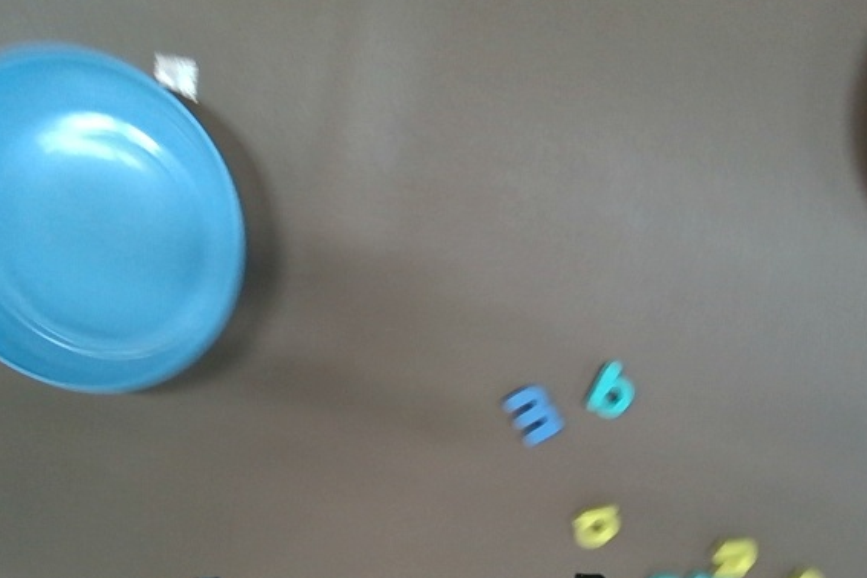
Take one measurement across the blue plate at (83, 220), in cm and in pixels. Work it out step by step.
Actual size: about 19.7 cm
Opposite edges: (95, 52), (95, 392)
Size in the image = 392 - 52 = 340 px
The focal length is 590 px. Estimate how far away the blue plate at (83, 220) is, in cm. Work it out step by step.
Depth = focal length * actual size / size in the image = 590 * 19.7 / 340 = 34.2 cm
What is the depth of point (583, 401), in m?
0.390
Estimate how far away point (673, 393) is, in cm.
38.8
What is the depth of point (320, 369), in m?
0.390
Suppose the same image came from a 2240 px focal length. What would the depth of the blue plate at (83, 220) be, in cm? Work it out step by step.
Depth = focal length * actual size / size in the image = 2240 * 19.7 / 340 = 129.8 cm
